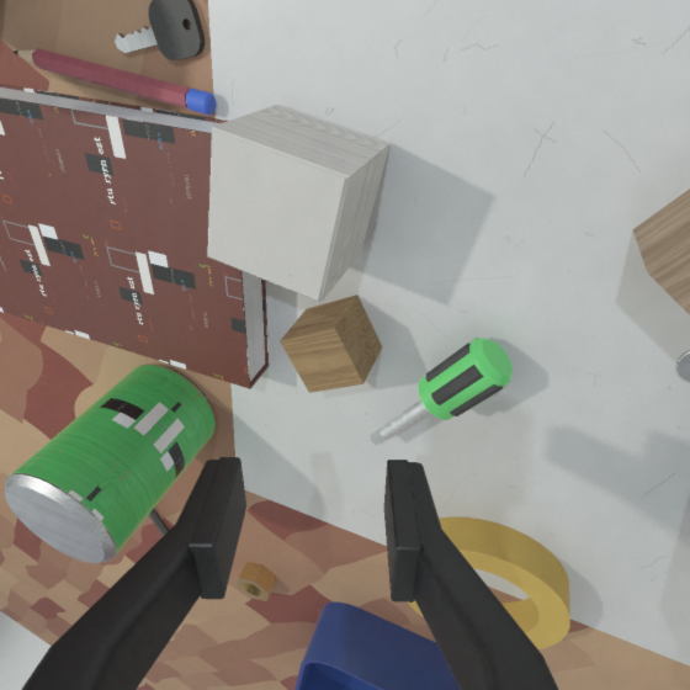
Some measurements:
As the crow flies, the book near (122, 234) to the pencil near (121, 80) is 70mm.
As the crow flies, the surface at (603, 149) to the screwdriver near (455, 386) is 111mm.
As the crow flies, the surface at (580, 173) to the key near (168, 31) is 177mm.
As the crow flies, the cube near (333, 345) to the can near (112, 463) is 149mm.
As the crow flies, the surface at (218, 309) to the surface at (407, 301) is 98mm.
As the crow flies, the surface at (450, 210) to the surface at (410, 182) is 20mm.
